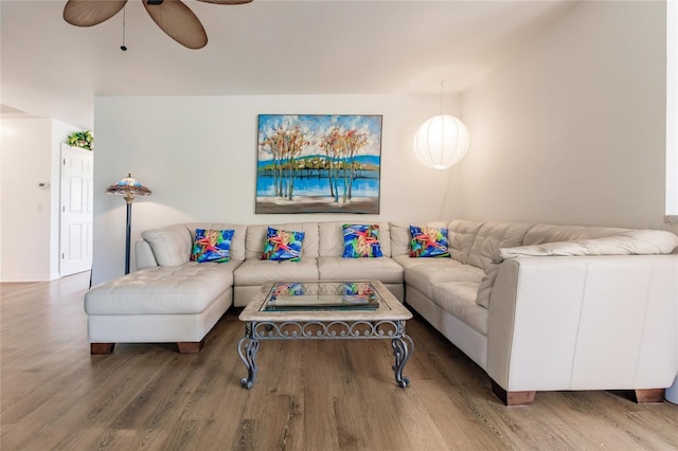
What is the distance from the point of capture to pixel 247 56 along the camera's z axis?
296 centimetres

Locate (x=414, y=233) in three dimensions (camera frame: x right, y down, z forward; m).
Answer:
(0.84, 0.09, 3.54)

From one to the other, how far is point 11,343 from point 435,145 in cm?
391

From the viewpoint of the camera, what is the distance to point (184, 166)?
3.96m

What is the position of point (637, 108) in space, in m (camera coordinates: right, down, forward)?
(1.74, -0.68, 1.85)

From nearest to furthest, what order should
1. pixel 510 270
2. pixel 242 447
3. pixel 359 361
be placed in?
1. pixel 242 447
2. pixel 510 270
3. pixel 359 361

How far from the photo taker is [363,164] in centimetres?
395

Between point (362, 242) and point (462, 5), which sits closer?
point (462, 5)

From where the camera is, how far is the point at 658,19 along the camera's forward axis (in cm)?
173

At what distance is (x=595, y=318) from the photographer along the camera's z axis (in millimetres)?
1489

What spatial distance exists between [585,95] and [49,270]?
6.54 m

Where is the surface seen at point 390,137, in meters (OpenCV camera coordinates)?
(0.64, -1.10, 3.96)

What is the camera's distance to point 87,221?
538 centimetres

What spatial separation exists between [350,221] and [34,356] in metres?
2.98

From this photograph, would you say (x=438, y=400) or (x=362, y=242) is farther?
(x=362, y=242)

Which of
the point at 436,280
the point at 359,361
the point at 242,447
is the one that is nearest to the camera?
the point at 242,447

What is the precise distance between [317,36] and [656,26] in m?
2.16

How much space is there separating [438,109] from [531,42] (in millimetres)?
1314

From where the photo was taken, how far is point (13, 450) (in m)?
1.26

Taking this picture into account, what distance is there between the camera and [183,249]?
3279 mm

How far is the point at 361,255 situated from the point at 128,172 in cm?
308

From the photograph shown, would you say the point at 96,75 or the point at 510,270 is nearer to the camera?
the point at 510,270

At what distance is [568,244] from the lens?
1.56 m
